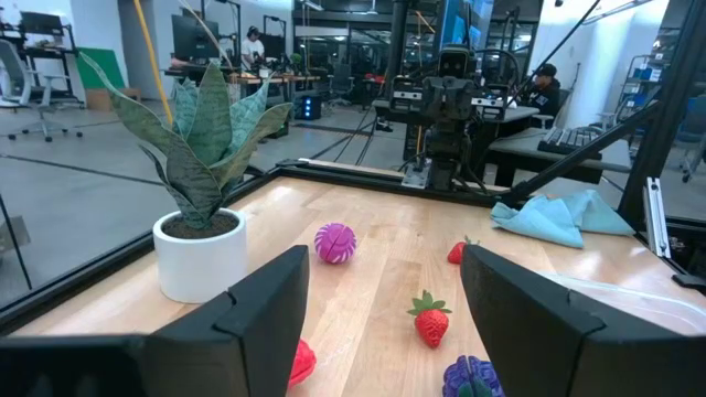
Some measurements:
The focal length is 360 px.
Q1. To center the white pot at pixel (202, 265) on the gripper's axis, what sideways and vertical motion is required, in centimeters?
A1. Left 16.7 cm / down 12.9 cm.

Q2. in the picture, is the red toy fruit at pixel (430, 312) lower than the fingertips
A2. Yes.

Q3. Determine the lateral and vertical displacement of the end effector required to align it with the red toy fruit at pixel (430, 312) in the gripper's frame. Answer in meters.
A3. Right 0.063 m / down 0.167 m.

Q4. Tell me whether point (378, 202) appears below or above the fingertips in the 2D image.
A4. Above.

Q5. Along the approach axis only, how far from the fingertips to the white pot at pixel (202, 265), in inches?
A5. 8.7 in.

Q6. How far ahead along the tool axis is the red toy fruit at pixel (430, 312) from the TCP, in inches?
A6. 7.8 in.

